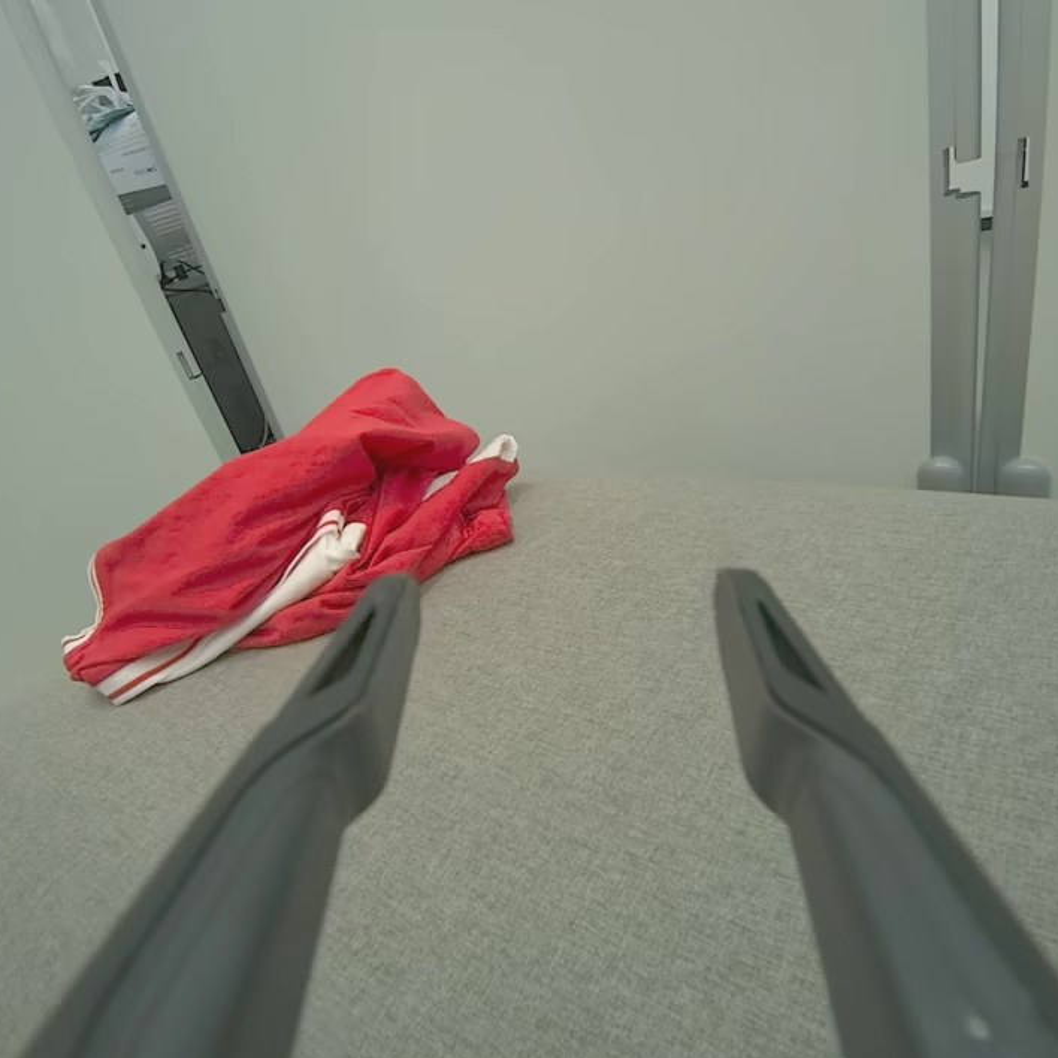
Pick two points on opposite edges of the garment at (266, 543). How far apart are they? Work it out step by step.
True span ~ 27.5 cm
Endpoints: (64, 644), (478, 438)
Span in the image = sqrt((478 - 64)**2 + (644 - 438)**2) = 462 px
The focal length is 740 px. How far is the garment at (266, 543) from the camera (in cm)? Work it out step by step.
Distance = focal length * true span / span in the image = 740 * 27.5 / 462 = 44.0 cm
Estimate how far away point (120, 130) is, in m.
0.989
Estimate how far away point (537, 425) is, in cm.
91.5
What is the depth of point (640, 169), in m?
0.692
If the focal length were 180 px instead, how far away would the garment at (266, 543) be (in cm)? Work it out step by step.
Distance = focal length * true span / span in the image = 180 * 27.5 / 462 = 10.7 cm
